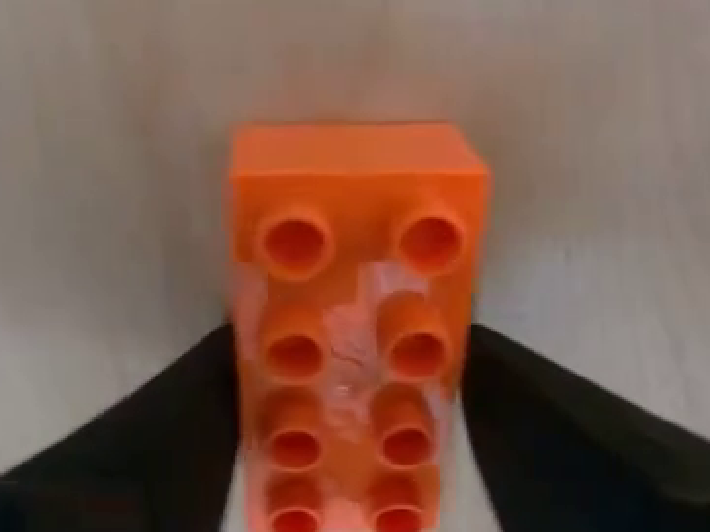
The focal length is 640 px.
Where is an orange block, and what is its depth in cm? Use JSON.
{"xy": [355, 196], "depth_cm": 7.7}
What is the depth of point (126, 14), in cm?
8.6
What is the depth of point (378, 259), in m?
0.080
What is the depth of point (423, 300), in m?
0.082
